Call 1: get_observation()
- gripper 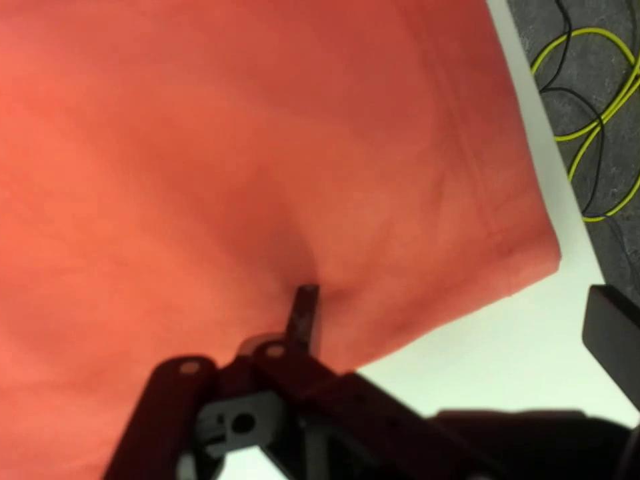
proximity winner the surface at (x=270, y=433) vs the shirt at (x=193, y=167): surface at (x=270, y=433)
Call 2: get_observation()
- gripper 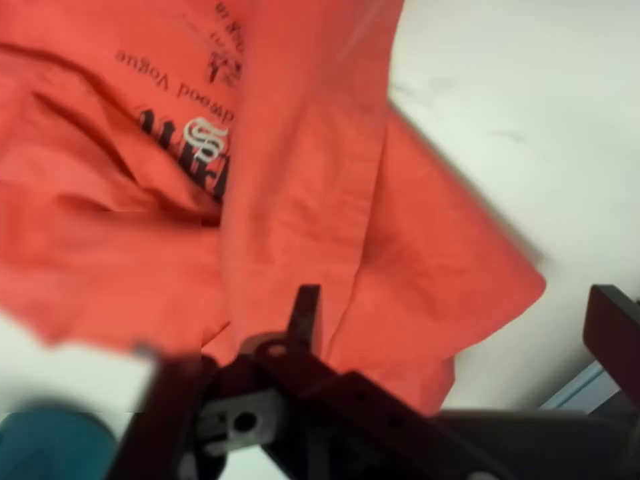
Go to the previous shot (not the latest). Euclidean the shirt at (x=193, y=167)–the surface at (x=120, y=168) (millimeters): 19
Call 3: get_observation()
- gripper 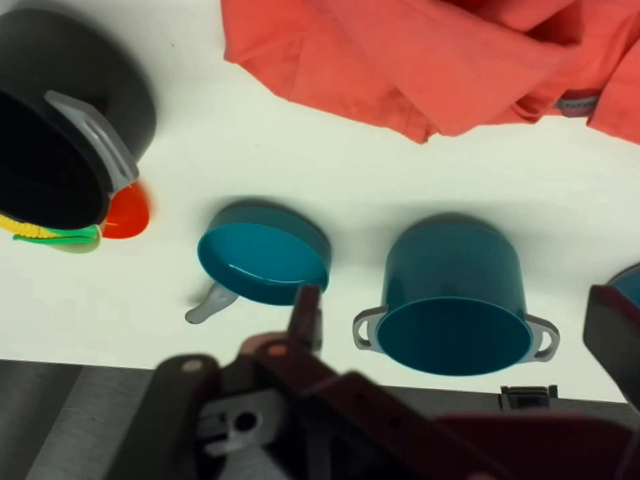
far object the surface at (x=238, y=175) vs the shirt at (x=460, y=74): surface at (x=238, y=175)
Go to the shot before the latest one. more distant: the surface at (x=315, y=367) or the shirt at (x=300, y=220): shirt at (x=300, y=220)
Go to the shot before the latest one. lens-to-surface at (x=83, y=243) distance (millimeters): 333
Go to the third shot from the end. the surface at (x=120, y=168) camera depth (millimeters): 137
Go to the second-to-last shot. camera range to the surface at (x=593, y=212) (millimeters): 283
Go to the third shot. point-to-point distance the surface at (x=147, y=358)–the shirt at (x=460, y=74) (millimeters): 581
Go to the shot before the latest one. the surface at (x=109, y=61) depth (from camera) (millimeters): 281
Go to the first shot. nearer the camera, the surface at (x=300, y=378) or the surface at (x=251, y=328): surface at (x=300, y=378)
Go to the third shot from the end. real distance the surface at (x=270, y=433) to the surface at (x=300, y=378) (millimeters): 23
